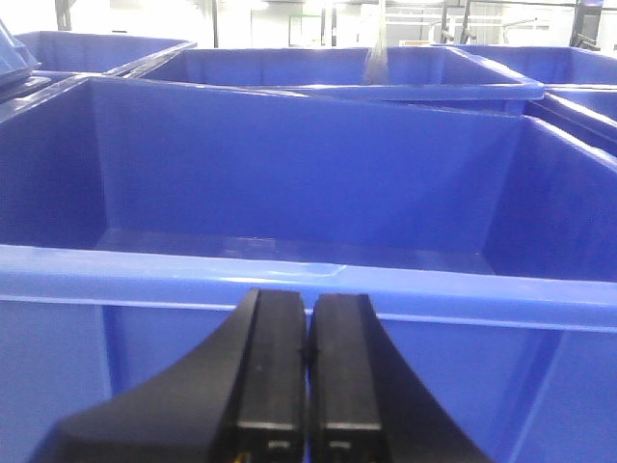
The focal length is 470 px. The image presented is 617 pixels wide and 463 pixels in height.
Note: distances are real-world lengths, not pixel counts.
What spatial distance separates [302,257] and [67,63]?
2.271ft

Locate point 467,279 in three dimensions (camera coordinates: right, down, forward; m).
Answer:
(0.072, 0.029, 0.201)

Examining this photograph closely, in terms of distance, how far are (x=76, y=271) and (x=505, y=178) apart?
44.1cm

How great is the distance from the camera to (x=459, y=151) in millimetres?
503

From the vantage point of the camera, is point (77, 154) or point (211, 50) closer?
point (77, 154)

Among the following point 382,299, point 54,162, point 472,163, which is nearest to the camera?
point 382,299

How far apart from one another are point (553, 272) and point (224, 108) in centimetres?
33.5

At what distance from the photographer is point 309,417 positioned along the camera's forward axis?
8.1 cm

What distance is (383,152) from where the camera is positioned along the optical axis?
504 mm

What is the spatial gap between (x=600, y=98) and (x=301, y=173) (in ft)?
1.38

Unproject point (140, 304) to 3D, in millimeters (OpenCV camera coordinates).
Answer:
(-64, 38, 195)

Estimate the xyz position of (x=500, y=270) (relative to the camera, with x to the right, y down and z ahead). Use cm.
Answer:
(21.1, 6.2, 49.5)

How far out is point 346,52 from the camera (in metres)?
0.82

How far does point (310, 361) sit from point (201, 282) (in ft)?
0.35

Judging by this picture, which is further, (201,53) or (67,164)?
(201,53)

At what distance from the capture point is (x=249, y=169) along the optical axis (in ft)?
1.67

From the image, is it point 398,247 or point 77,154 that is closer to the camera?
point 77,154

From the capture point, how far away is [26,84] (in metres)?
0.46

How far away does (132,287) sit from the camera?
0.19m

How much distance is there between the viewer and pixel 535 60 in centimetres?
102.4

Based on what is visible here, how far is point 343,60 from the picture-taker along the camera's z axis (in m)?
0.81

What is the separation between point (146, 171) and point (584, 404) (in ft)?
1.43

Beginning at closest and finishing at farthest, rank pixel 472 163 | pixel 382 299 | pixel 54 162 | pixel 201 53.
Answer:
pixel 382 299 → pixel 54 162 → pixel 472 163 → pixel 201 53
